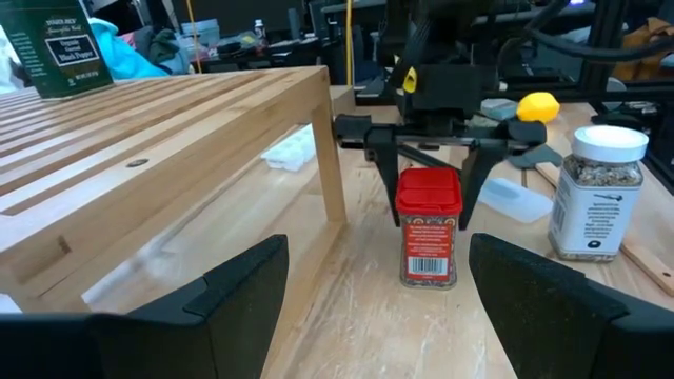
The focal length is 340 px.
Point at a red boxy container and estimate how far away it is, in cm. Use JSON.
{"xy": [429, 203], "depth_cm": 25.1}
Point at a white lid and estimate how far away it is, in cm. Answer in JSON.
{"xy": [605, 143], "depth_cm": 24.0}
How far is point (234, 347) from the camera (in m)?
0.069
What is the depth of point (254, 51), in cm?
210.8
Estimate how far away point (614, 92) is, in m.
0.593
